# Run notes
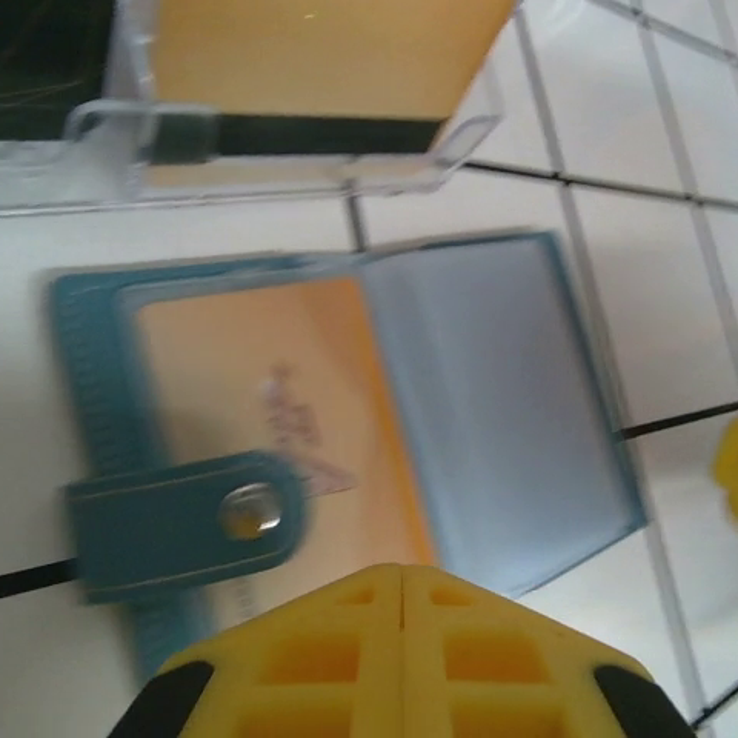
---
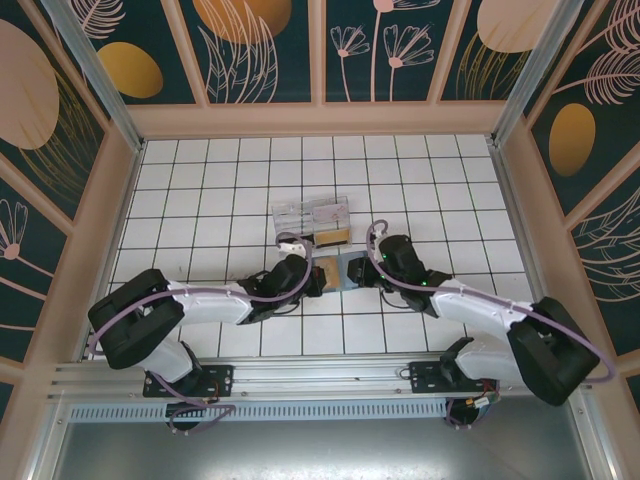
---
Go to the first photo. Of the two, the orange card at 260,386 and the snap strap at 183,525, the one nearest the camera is the snap strap.
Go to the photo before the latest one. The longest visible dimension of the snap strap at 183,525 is 4.1 centimeters.
